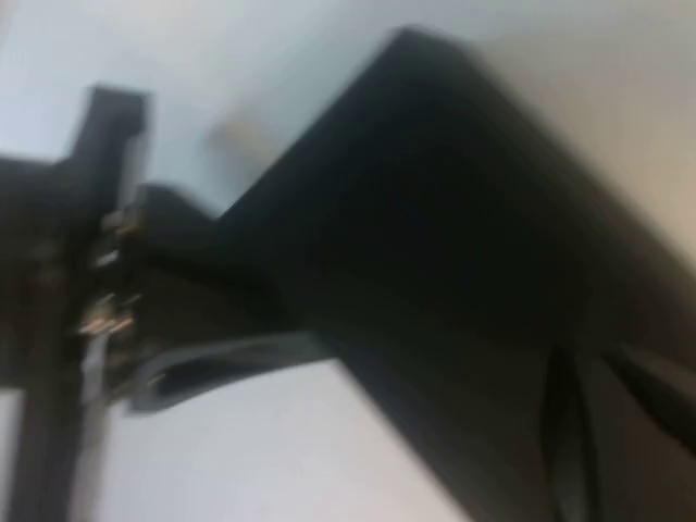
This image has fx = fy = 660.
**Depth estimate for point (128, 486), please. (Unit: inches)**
Approx. 12.0 in.

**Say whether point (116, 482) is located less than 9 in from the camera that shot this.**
No.

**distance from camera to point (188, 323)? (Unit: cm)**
Approx. 16.5 cm.

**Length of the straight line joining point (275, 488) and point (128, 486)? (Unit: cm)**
Approx. 9.0 cm.

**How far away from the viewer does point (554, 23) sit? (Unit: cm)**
Approx. 17.9 cm.

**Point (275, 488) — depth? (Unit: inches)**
Approx. 10.0 in.

